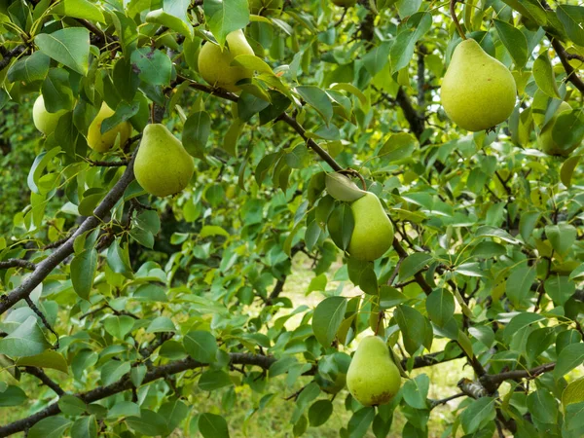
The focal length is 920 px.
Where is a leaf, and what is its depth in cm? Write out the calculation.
Location: (67, 48)
Edge pixels: (37, 35), (89, 56)
Apparent span = √((89 - 37)² + (56 - 35)²) = 56 px
True span ≈ 5.4 cm
Depth = focal length × true span / apparent span = 920 × 5.4 / 56 = 88.7 cm
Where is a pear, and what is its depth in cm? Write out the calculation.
Location: (477, 89)
Edge pixels: (464, 40), (488, 127)
Apparent span = √((488 - 464)² + (127 - 40)²) = 90 px
True span ≈ 9.8 cm
Depth = focal length × true span / apparent span = 920 × 9.8 / 90 = 100.2 cm
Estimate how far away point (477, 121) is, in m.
0.996
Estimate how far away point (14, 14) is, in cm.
96.3
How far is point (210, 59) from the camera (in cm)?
102.0
